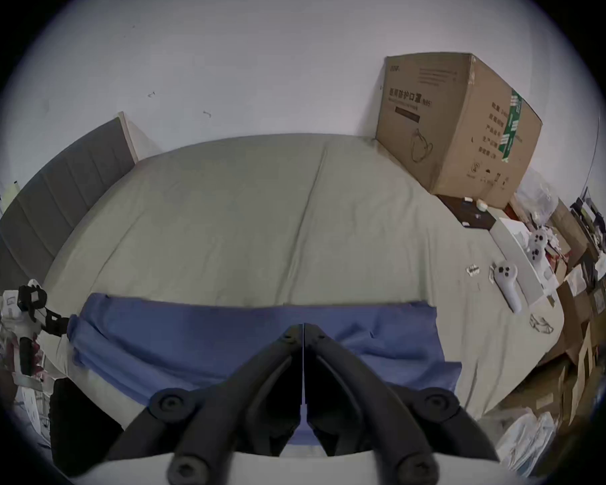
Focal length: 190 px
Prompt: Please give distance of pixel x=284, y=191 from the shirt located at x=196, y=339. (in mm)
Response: about 388 millimeters

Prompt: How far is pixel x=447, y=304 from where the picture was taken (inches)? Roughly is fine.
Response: about 10 inches

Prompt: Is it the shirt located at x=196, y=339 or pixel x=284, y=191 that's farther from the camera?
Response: pixel x=284, y=191

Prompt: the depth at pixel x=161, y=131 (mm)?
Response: about 790 millimeters

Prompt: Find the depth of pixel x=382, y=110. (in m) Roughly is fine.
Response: about 0.80 meters

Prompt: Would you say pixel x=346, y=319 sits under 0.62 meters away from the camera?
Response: yes

